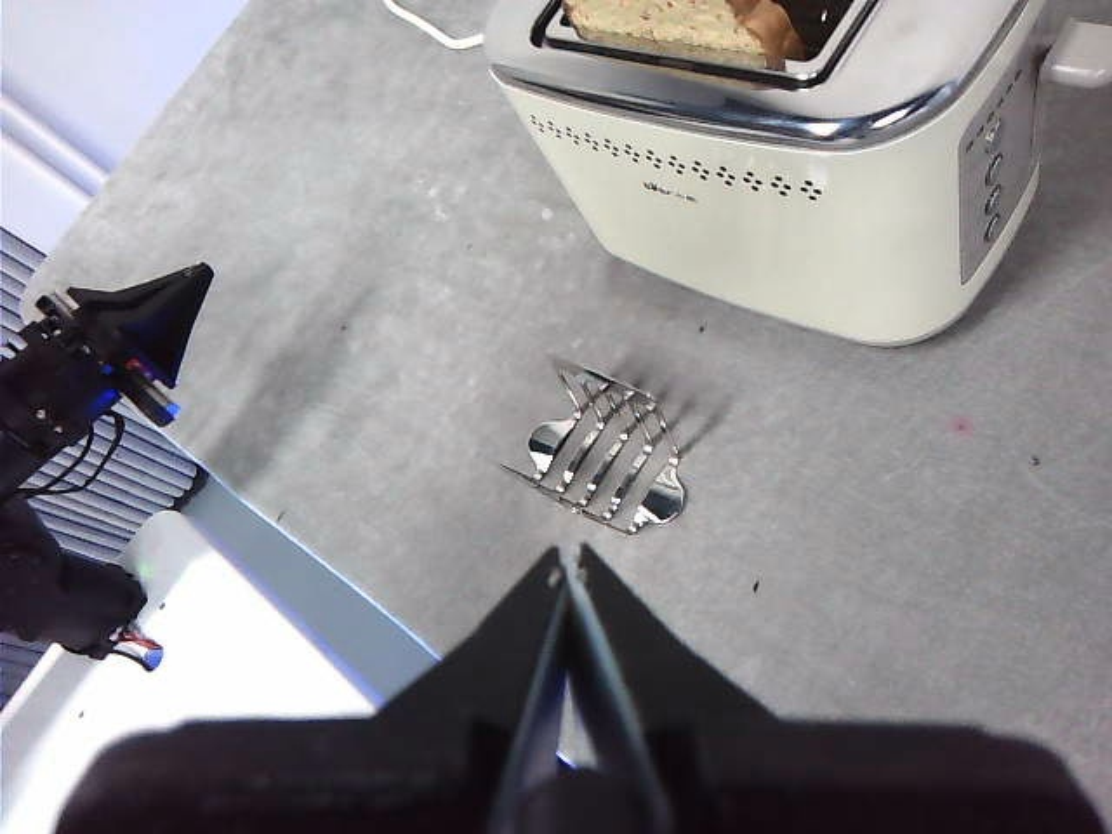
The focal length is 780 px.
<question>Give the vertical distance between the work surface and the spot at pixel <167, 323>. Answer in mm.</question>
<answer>112 millimeters</answer>
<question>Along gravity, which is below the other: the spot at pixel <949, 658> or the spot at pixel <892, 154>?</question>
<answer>the spot at pixel <949, 658></answer>
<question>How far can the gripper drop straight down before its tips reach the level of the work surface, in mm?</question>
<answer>298 millimeters</answer>
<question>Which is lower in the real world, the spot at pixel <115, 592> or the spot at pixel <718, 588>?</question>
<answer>the spot at pixel <718, 588></answer>
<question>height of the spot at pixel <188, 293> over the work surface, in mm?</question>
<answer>110 millimeters</answer>
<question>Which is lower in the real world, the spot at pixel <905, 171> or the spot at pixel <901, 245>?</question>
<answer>the spot at pixel <901, 245></answer>
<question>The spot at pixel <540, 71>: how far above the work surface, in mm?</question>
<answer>177 millimeters</answer>
